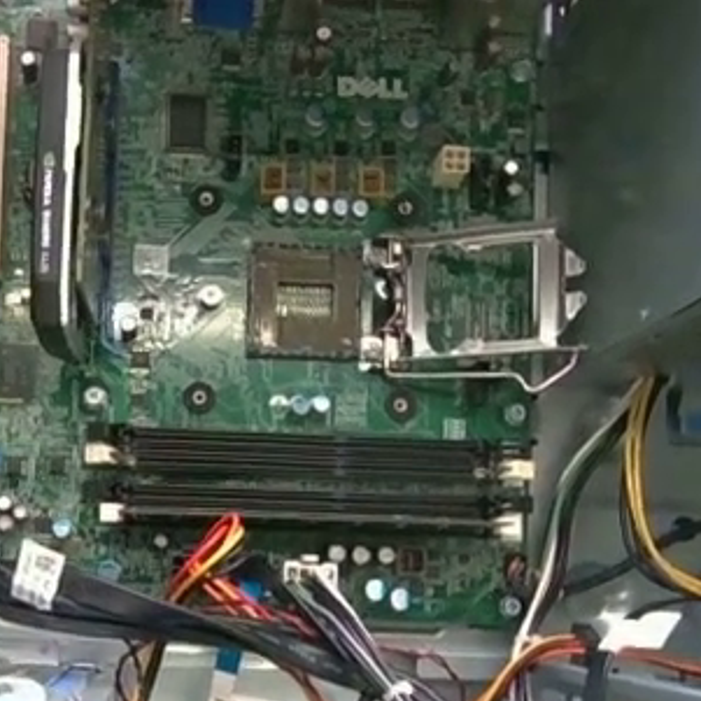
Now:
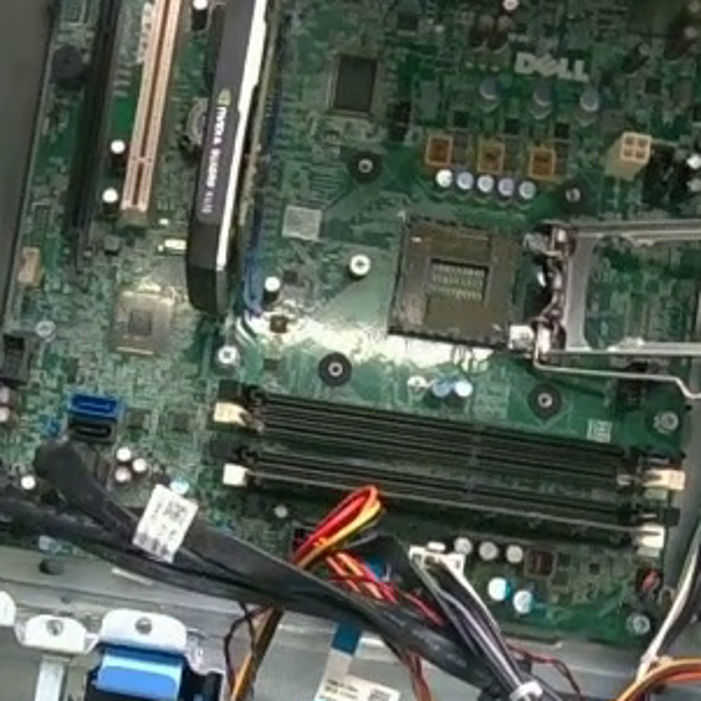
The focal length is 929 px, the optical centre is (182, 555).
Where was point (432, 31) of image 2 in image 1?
[255, 63]
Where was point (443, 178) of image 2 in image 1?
[280, 204]
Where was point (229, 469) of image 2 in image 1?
[104, 507]
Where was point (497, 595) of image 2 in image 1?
[375, 595]
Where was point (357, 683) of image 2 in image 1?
[242, 700]
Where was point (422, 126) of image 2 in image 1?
[256, 156]
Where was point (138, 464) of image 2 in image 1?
[19, 511]
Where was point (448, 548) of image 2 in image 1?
[322, 558]
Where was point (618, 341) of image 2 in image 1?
[460, 343]
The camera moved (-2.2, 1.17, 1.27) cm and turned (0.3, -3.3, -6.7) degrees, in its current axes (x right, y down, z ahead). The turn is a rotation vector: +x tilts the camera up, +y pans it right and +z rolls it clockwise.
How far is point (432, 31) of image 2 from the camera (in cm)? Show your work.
In image 1: (255, 63)
Lens distortion: small
Corrected for the turn = (255, 63) rotated by (-0.3, 3.3, 6.7) degrees = (366, 80)
Shift in x = 366 − 432 = -66 px
Pixels from centre = 366 − 182 = 184 px
Depth = (focal length × move right − pixels from centre × move ahead) ÷ shift = (929 × (-2.2) − 184 × 1.27) ÷ (-66) = (-2043.8 − 233.68) ÷ (-66) = -2277.48 ÷ (-66) = 34.5 cm
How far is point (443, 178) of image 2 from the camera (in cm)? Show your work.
In image 1: (280, 204)
Lens distortion: small
Corrected for the turn = (280, 204) rotated by (-0.3, 3.3, 6.7) degrees = (375, 223)
Shift in x = 375 − 443 = -68 px
Pixels from centre = 375 − 182 = 193 px
Depth = (focal length × move right − pixels from centre × move ahead) ÷ shift = (929 × (-2.2) − 193 × 1.27) ÷ (-68) = (-2043.8 − 245.11) ÷ (-68) = -2288.91 ÷ (-68) = 33.7 cm
